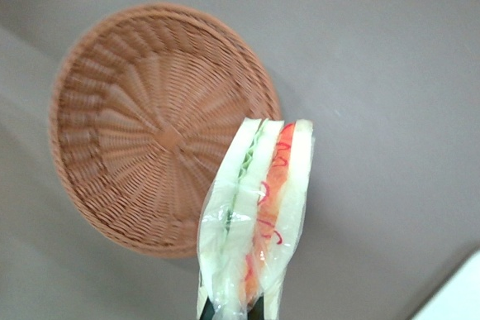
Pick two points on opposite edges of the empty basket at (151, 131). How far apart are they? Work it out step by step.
Actual span ≈ 28.7 cm
Edges: (90, 222), (215, 19)
Span in pixels = sqrt((215 - 90)^2 + (222 - 19)^2) = 238 px
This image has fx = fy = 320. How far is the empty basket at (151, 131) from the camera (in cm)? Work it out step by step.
Distance = focal length * actual span / span in pixels = 320 * 28.7 / 238 = 38.6 cm
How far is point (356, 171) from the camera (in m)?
0.404
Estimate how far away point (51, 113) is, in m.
0.391
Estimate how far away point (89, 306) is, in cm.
50.4
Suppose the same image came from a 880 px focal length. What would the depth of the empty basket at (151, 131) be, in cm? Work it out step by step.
Distance = focal length * actual span / span in pixels = 880 * 28.7 / 238 = 106.1 cm
